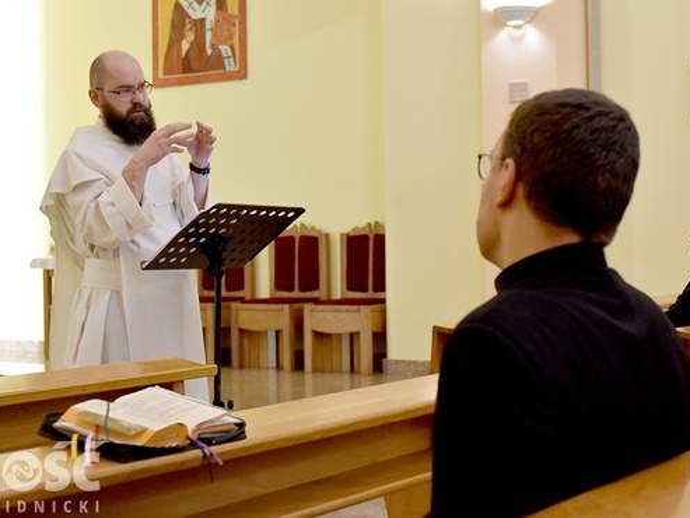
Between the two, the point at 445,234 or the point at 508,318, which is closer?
the point at 508,318

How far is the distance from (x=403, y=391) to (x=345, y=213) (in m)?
6.59

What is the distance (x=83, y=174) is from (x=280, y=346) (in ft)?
17.9

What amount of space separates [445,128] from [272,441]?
631cm

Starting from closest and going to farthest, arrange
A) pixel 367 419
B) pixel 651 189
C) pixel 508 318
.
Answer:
1. pixel 508 318
2. pixel 367 419
3. pixel 651 189

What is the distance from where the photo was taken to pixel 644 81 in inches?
310

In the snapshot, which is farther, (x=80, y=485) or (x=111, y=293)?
(x=111, y=293)

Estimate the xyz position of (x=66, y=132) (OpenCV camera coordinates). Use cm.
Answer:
(-294, -134, 1132)

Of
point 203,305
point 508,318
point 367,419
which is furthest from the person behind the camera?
point 203,305

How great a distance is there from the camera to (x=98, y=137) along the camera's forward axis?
4.38 metres

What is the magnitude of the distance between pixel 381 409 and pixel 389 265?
5952mm

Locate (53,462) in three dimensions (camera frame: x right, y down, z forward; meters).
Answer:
(-0.63, 0.44, 2.32)

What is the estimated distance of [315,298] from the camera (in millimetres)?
9654

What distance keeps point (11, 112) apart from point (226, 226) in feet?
26.3

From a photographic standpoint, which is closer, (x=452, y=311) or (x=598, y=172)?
(x=598, y=172)

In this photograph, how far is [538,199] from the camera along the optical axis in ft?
5.68

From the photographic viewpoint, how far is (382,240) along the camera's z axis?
942cm

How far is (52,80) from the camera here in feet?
37.3

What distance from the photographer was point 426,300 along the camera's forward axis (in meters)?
8.79

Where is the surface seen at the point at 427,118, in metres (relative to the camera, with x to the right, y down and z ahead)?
(0.67, -1.15, 8.69)

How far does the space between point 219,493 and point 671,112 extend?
6080mm

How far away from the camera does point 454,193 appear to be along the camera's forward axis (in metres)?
8.63

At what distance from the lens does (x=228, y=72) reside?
34.3 ft
